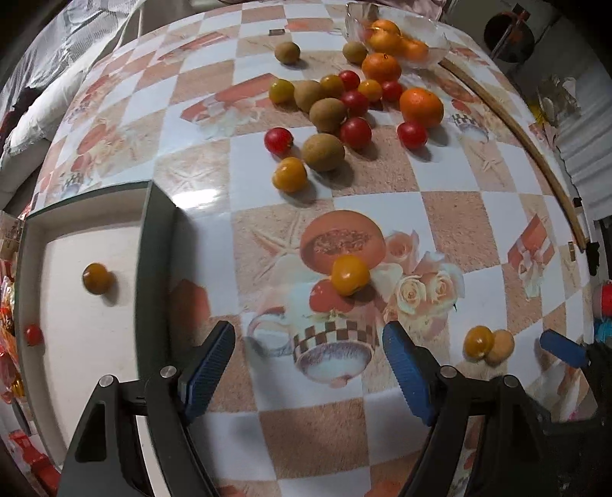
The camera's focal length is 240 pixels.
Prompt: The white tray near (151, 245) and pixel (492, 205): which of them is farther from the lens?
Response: Pixel (492, 205)

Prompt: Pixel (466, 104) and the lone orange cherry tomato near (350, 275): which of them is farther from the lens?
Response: Pixel (466, 104)

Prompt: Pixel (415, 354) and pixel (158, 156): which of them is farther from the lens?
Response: Pixel (158, 156)

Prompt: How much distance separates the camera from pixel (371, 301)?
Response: About 0.136 m

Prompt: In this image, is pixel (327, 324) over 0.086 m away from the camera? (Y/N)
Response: Y

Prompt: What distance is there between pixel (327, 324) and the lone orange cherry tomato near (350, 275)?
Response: About 0.033 m

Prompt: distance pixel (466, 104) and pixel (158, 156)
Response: About 0.315 m

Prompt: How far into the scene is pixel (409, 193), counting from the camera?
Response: About 0.151 m

